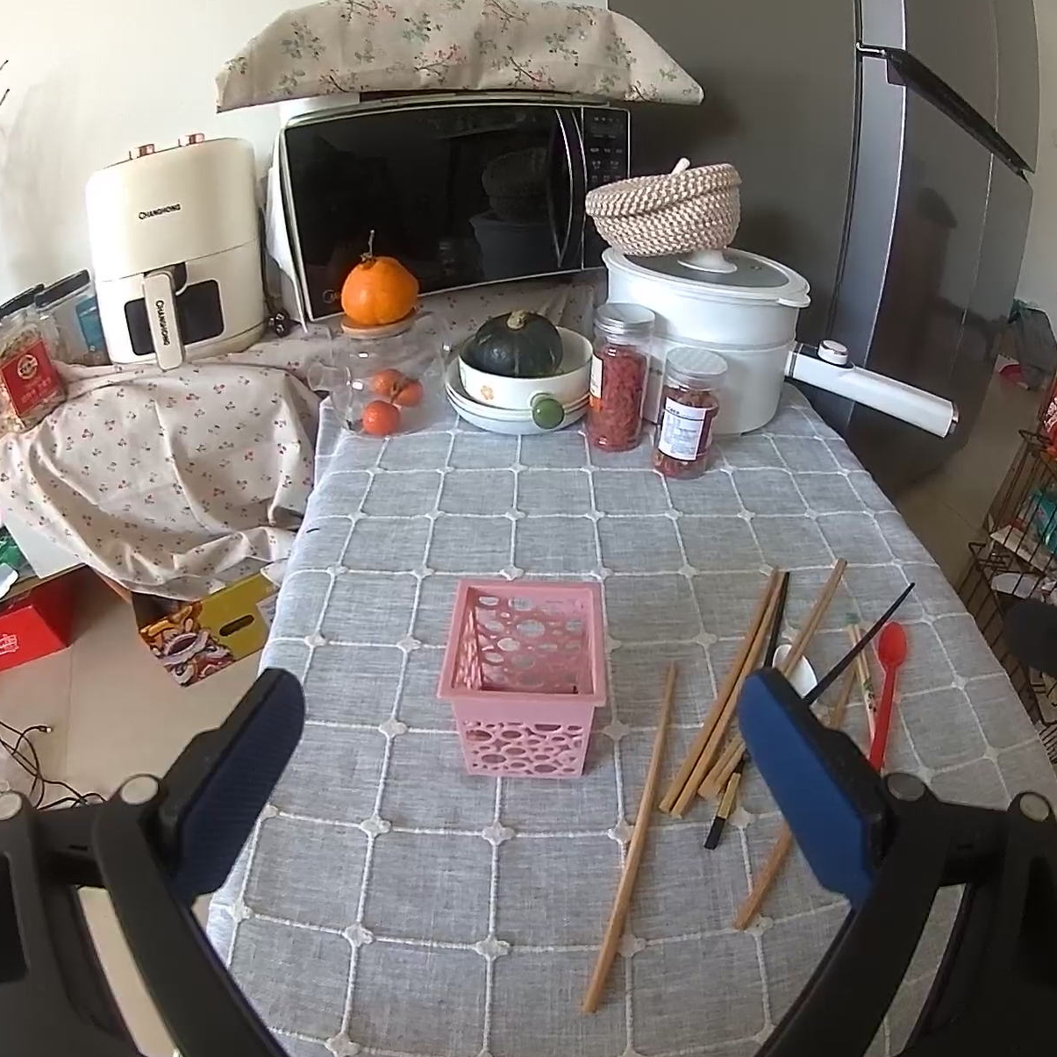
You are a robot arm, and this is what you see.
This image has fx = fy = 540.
width of the dark squash at (521, 343) in scene ... 10.4cm
proximity winner the pink perforated basket at (525, 652) vs the fridge at (901, 192) ... the pink perforated basket
